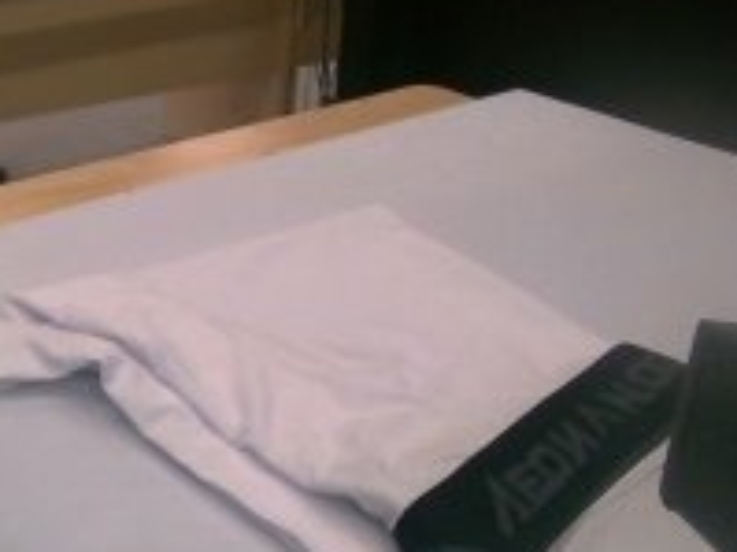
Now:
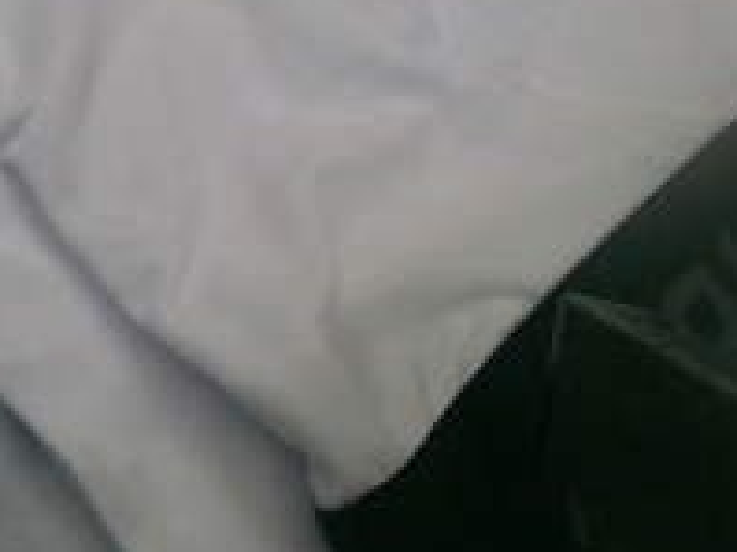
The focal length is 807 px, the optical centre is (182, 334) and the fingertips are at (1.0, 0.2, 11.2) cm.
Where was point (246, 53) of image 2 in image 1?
[329, 399]
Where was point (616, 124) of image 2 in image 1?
[495, 402]
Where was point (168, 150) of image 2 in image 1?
[306, 433]
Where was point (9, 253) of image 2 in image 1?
[249, 474]
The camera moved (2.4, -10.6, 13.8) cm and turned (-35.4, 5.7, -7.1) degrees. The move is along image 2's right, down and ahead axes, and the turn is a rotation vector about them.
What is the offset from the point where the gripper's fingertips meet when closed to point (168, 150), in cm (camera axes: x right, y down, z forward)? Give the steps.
In image 1: (306, 433)
Lens distortion: small
With the camera's turn undone = (306, 433) rotated by (35.4, -5.7, 7.1) degrees = (252, -87)
Disparity in y = -87 - 150 = -237 px
Pixels from centre = -87 - 334 = -421 px
Depth = (focal length * move down - pixels from centre * move ahead) / disparity = (807 * (-10.6) - (-421) * 13.8) / (-237) = (-8554.2 - (-5809.8)) / (-237) = -2744.4 / (-237) = 11.6 cm
Right of the camera = (x - centre x) * depth / focal length = (168 - 182) * 11.6 / 807 = -0.2 cm
Down from the camera = (y - centre y) * depth / focal length = (150 - 334) * 11.6 / 807 = -2.6 cm
From the fingertips = (right, down, depth) - fingertips = (-0.2, -2.6, 11.6) - (1.0, 0.2, 11.2) = (-1.2, -2.8, 0.4) cm
Would the fingertips close on that exact spot? no
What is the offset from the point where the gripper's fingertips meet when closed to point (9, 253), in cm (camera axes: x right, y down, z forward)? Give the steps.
In image 1: (249, 474)
Lens distortion: small
With the camera's turn undone = (249, 474) rotated by (35.4, -5.7, 7.1) degrees = (183, -48)
Disparity in y = -48 - 253 = -301 px
Pixels from centre = -48 - 334 = -382 px
Depth = (focal length * move down - pixels from centre * move ahead) / disparity = (807 * (-10.6) - (-382) * 13.8) / (-301) = (-8554.2 - (-5271.6)) / (-301) = -3282.6 / (-301) = 10.9 cm
Right of the camera = (x - centre x) * depth / focal length = (9 - 182) * 10.9 / 807 = -2.3 cm
Down from the camera = (y - centre y) * depth / focal length = (253 - 334) * 10.9 / 807 = -1.1 cm
From the fingertips = (right, down, depth) - fingertips = (-2.3, -1.1, 10.9) - (1.0, 0.2, 11.2) = (-3.3, -1.3, -0.3) cm
Would the fingertips close on that exact spot? maybe
